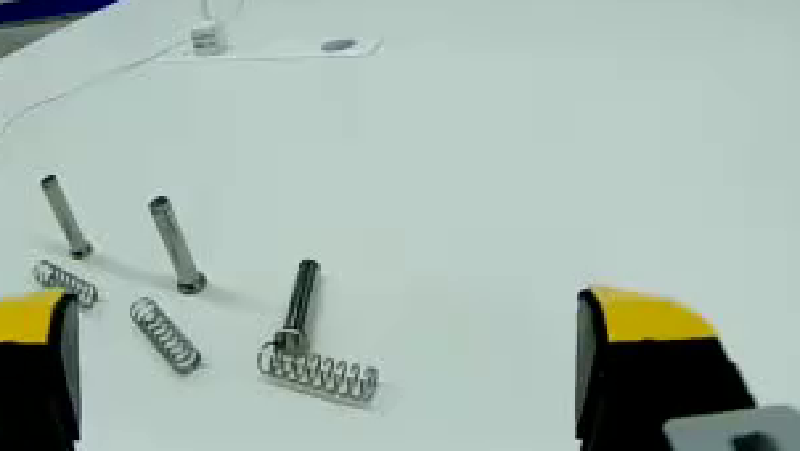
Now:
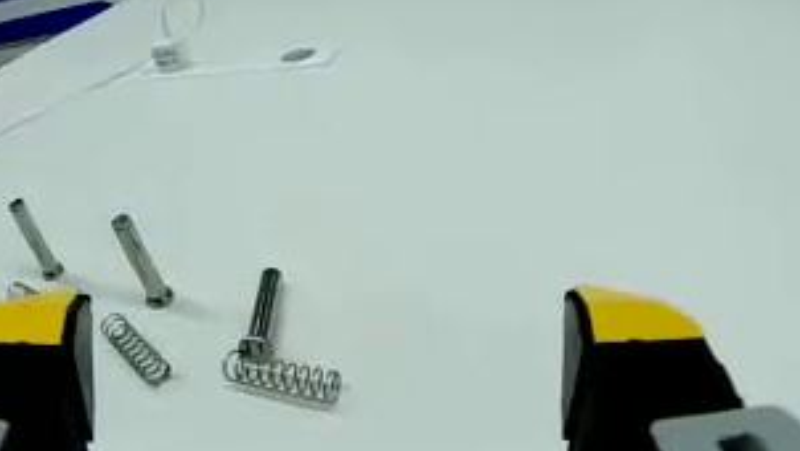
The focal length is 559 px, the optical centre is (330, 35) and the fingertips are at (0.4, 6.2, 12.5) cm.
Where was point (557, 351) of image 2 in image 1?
[571, 350]
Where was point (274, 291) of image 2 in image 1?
[311, 283]
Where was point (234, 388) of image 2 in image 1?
[267, 381]
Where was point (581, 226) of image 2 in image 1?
[610, 228]
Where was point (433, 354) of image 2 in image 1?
[468, 353]
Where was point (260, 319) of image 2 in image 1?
[296, 311]
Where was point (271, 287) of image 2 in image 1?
[308, 279]
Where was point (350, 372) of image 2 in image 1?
[389, 370]
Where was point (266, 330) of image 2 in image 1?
[301, 322]
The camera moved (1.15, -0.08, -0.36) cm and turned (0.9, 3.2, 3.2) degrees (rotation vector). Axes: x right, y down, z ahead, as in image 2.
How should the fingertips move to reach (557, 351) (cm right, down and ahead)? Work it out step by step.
Same point in image 1: (571, 350)
Lens distortion: too large to triangulate
Depth ≈ 19.2 cm
Right of the camera ≈ 9.5 cm
Down from the camera ≈ 13.2 cm
From the fingertips = (right, down, depth) − fingertips = (9.5, 13.2, 19.2) − (0.4, 6.2, 12.5) = (9.1, 7.0, 6.7) cm
Would closing now pinch that exact spot? no
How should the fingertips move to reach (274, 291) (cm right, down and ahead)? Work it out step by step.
Same point in image 1: (311, 283)
Lens distortion: too large to triangulate
Depth ≈ 26.2 cm
Right of the camera ≈ -2.8 cm
Down from the camera ≈ 13.0 cm
From the fingertips = (right, down, depth) − fingertips = (-2.8, 13.0, 26.2) − (0.4, 6.2, 12.5) = (-3.2, 6.8, 13.7) cm
Would closing now pinch that exact spot? no
